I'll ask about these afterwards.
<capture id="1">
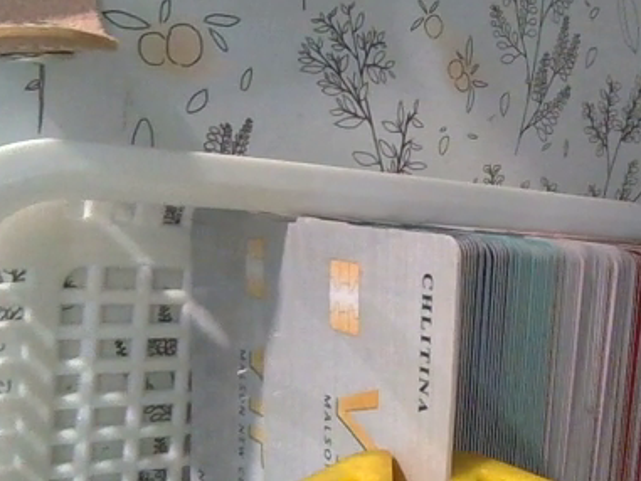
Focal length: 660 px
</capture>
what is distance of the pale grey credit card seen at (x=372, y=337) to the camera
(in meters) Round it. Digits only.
0.10
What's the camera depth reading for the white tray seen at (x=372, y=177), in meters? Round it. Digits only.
0.12
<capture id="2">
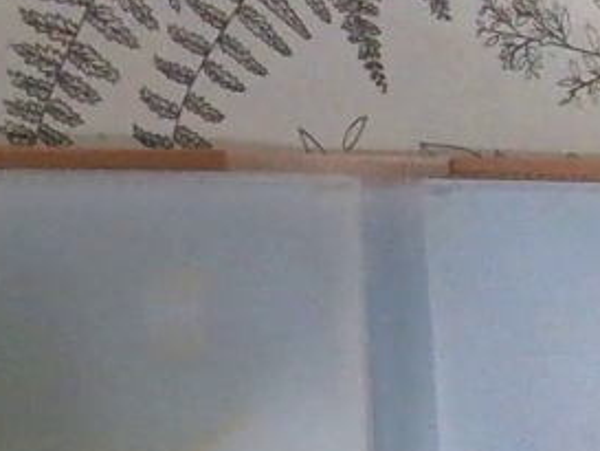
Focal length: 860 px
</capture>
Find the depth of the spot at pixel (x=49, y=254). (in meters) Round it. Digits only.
0.10
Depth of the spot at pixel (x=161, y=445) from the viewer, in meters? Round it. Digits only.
0.10
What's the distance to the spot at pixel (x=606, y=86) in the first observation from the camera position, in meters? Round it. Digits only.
0.19
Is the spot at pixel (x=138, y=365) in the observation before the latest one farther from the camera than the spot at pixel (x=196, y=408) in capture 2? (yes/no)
Yes
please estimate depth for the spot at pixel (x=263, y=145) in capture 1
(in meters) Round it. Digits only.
0.15
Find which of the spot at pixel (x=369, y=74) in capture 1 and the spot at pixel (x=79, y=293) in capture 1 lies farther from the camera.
spot at pixel (x=369, y=74) in capture 1
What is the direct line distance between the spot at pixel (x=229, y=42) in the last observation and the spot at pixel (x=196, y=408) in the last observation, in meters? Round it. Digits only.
0.05
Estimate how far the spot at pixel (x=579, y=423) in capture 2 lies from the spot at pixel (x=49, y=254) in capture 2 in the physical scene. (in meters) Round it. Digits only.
0.10
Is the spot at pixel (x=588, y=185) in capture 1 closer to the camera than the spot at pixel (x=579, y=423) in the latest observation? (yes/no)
No
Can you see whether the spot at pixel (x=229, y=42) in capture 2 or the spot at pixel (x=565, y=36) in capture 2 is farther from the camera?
spot at pixel (x=565, y=36) in capture 2
